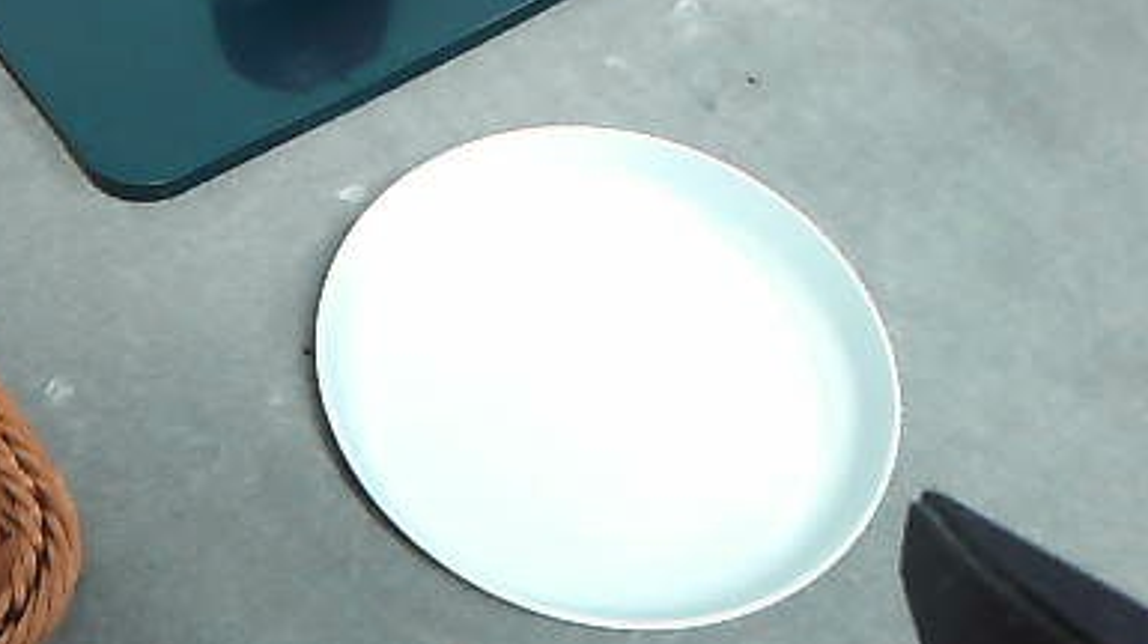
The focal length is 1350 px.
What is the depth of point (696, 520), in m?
0.417
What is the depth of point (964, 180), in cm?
51.6
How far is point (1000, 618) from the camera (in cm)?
10.3
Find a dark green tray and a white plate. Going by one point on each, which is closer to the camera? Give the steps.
Dark green tray: at (171, 49), depth ≈ 52.3 cm
White plate: at (609, 377), depth ≈ 44.6 cm
Compare the depths: 44.6 < 52.3
Closer to the camera: white plate
